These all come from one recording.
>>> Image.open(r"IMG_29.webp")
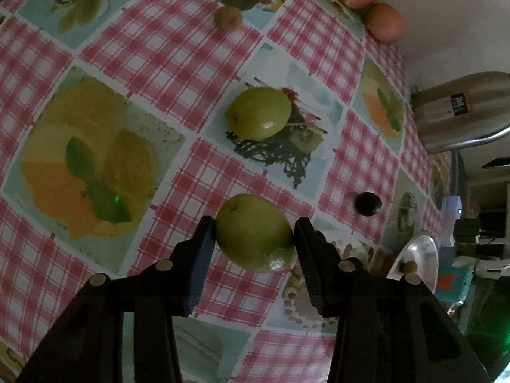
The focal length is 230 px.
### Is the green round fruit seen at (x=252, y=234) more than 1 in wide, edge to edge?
yes

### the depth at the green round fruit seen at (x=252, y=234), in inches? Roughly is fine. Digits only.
4

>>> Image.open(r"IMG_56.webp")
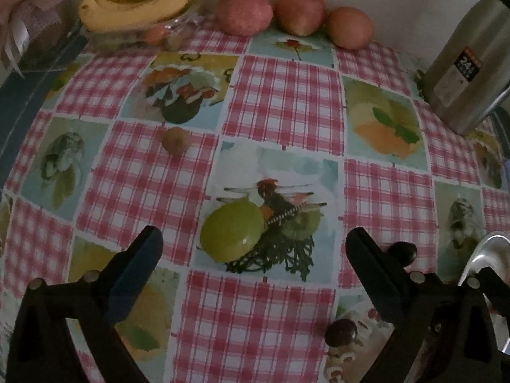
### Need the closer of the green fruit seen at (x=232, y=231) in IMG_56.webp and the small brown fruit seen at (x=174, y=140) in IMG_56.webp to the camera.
green fruit

